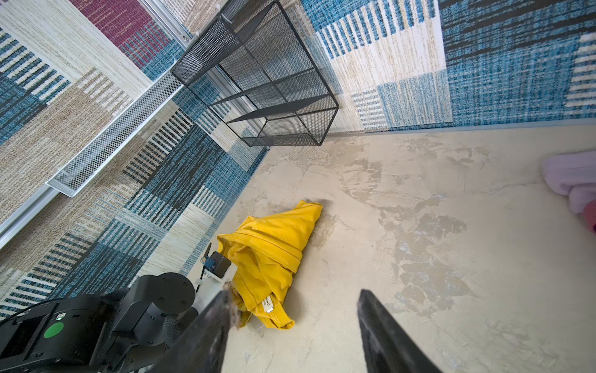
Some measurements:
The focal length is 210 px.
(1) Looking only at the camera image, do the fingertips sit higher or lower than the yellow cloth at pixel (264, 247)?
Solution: The fingertips are lower in the camera image.
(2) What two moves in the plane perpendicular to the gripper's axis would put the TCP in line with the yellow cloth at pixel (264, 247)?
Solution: Shift 5.6 cm left and 20.0 cm down.
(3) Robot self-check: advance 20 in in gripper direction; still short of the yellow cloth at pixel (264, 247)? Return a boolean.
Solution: false
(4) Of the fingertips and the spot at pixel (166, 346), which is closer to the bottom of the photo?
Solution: The spot at pixel (166, 346) is nearer the bottom of the photo than the fingertips.
